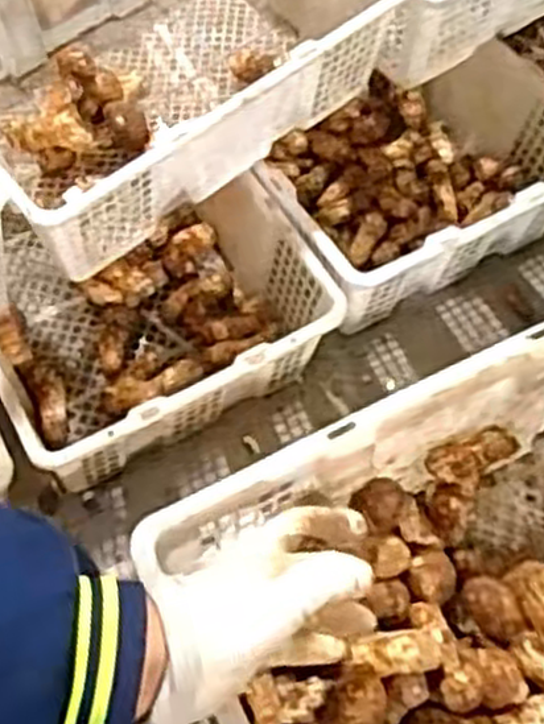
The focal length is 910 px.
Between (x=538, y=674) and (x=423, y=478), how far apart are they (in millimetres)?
145

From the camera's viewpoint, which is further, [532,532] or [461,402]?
[532,532]

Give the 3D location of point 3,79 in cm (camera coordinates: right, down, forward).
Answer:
(-32.8, -34.3, 104.9)

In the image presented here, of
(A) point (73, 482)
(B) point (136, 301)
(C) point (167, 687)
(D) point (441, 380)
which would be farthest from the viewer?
(B) point (136, 301)

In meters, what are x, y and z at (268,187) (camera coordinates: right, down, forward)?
(-0.003, -0.196, 1.014)

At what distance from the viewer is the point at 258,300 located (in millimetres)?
1080

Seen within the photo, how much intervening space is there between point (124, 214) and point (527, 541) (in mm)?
464

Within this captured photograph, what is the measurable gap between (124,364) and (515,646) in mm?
525

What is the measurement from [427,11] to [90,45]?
0.423 m

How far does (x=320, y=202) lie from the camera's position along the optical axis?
1.192 meters

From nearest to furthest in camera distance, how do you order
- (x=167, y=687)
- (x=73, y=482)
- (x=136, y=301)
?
(x=167, y=687) → (x=73, y=482) → (x=136, y=301)

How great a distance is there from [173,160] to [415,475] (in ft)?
1.151

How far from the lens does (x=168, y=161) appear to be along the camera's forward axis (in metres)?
0.834

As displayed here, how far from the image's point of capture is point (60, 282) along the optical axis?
1.112 meters

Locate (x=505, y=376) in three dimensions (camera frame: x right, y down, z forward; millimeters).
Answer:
(160, 6, 673)

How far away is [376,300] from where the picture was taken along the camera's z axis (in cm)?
105.8

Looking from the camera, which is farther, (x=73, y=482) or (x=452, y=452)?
(x=73, y=482)

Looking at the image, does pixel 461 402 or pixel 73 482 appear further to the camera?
pixel 73 482

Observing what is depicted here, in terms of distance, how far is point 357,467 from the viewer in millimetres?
643

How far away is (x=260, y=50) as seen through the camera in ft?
3.530

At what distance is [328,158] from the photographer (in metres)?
1.199

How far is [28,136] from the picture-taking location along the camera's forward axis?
38.05 inches

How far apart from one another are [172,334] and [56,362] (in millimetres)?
139
